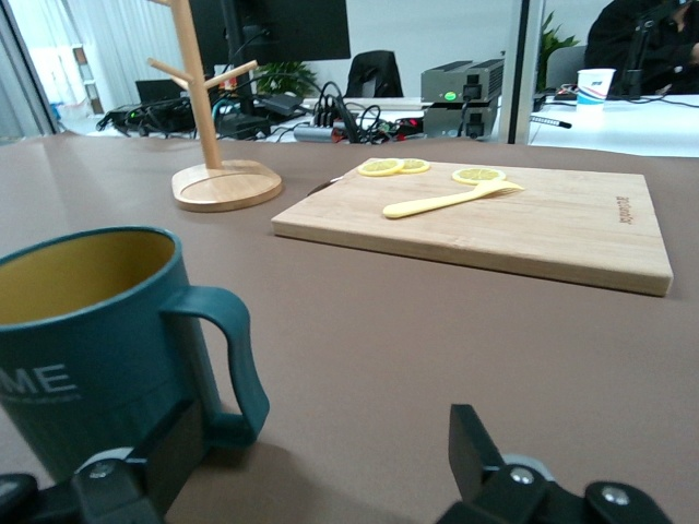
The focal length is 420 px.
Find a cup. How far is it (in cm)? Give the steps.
Pixel: (593, 81)
Opposite edges: (578, 89), (608, 89)
Size in the image = 608 - 578 = 30 px
Physical size ≈ 6.2 cm
Depth = focal length * physical size / size in the image = 420 * 6.2 / 30 = 86.8 cm
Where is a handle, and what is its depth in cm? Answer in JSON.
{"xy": [409, 207], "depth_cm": 39.8}
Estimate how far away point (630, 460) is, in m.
0.180
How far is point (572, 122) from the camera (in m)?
0.843
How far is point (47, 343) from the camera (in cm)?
13.3
